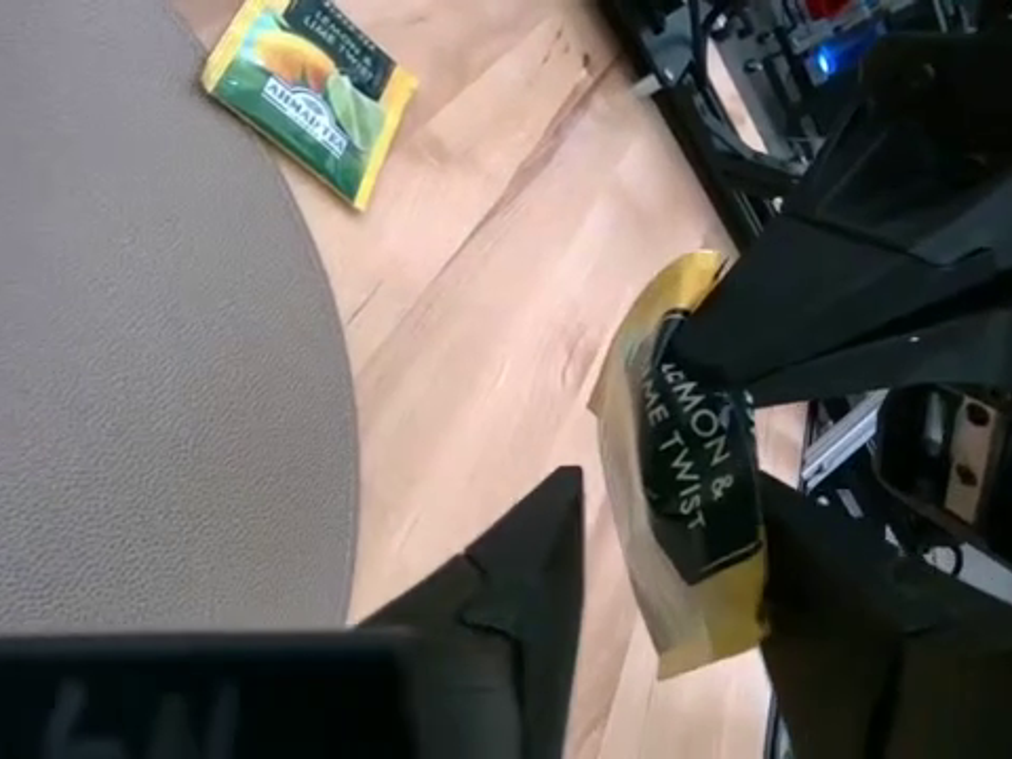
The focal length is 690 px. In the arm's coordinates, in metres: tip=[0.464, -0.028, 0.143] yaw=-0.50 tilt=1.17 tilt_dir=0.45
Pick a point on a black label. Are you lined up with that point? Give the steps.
Black label: pixel (690, 485)
Where the gripper would land if it went straight down: (213, 603)
Offset right in the picture ≈ -0.009 m (as if seen from straight overhead; perspective puts the point's pixel right of the landing spot)
Offset up in the picture ≈ -0.002 m
Picture right, in the arm's axes = (cos(yaw), sin(yaw)) = (cos(-0.50), sin(-0.50)) = (0.878, -0.479)
Picture up, in the arm's axes = (-sin(yaw), cos(yaw)) = (0.479, 0.878)
Move = offset right · picture right + offset up · picture up = -0.009 · (0.878, -0.479) + (-0.002) · (0.479, 0.878) = (-0.009, 0.003) m
Goal = tip + move = (0.464, -0.028) + (-0.009, 0.003) = (0.455, -0.025) m
Distance to move = √((-0.009)² + 0.003²) = 0.009 m
Lined up (within 0.02 m)? 0.009 < 0.02, so yes
